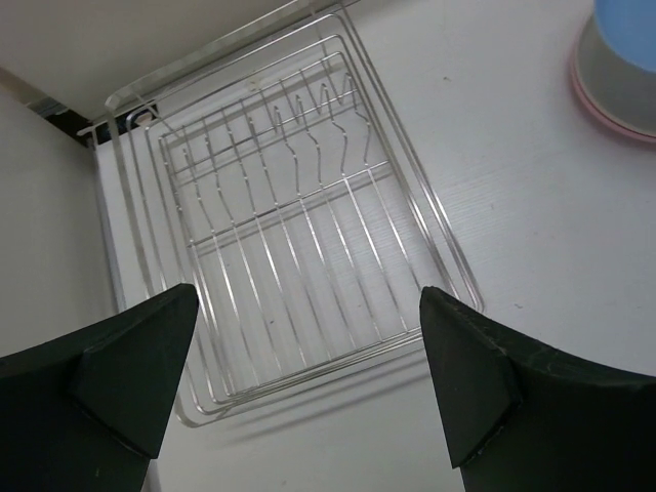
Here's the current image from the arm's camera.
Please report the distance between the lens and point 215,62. 59.6 cm
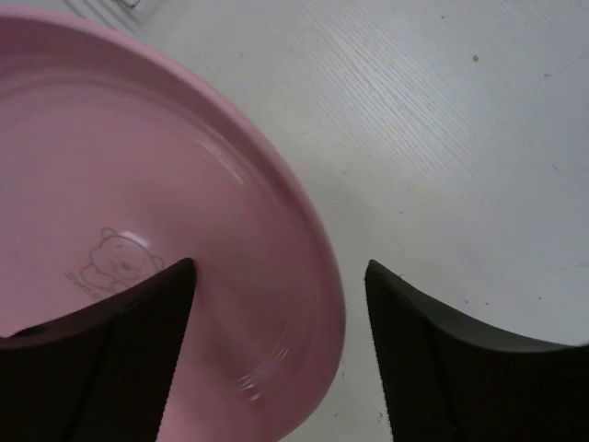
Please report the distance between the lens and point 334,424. 45.6 cm
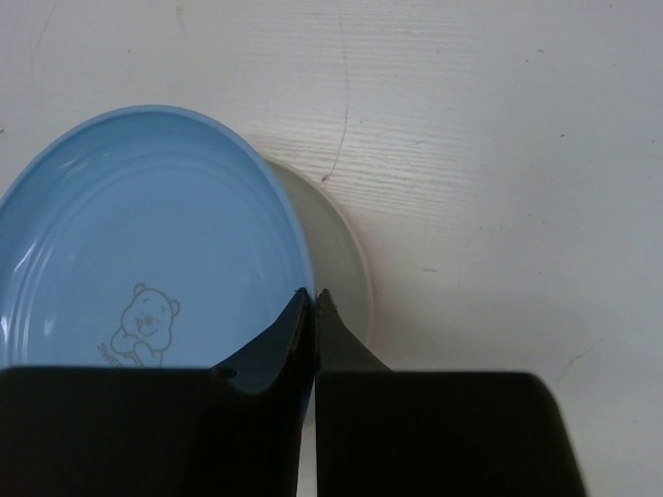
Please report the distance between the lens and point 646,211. 26.0 cm
